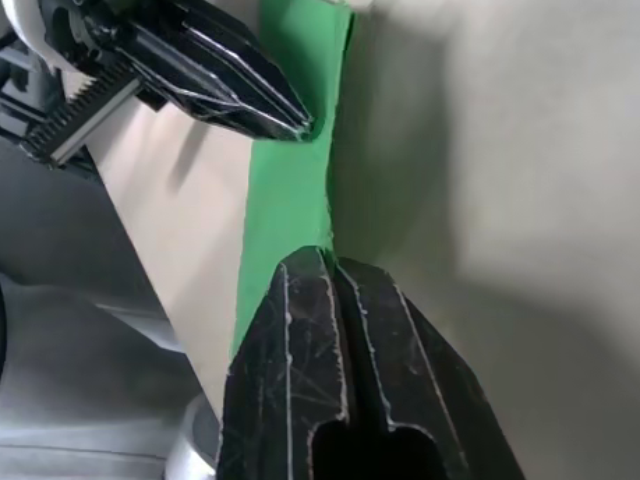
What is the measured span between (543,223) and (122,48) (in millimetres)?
130

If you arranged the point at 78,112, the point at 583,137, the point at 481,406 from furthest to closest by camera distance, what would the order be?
the point at 78,112
the point at 583,137
the point at 481,406

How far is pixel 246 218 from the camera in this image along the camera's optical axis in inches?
6.17

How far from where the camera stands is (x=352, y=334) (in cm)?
7.1

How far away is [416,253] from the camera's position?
111 millimetres

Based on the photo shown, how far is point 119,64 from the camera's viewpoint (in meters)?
0.170

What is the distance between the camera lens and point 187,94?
150 mm

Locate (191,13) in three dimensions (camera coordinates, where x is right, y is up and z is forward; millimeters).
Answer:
(-38, 67, 156)

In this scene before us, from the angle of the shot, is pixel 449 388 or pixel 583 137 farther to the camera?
pixel 583 137

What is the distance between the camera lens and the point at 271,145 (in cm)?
15.6

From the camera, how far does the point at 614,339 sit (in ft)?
0.271

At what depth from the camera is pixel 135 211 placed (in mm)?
217

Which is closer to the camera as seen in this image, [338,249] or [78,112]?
[338,249]

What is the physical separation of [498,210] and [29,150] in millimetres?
141

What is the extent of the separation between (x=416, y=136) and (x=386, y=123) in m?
0.011

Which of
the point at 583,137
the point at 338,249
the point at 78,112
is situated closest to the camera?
the point at 583,137

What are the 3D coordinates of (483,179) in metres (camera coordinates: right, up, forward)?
(0.031, 0.011, 0.104)

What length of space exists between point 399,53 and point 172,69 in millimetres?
65

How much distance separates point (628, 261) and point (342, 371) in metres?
0.050

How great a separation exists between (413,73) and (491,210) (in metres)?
0.042

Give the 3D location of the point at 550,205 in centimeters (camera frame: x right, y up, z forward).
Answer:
(3.9, 0.6, 9.4)

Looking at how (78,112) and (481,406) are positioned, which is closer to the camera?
(481,406)

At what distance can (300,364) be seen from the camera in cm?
6.3
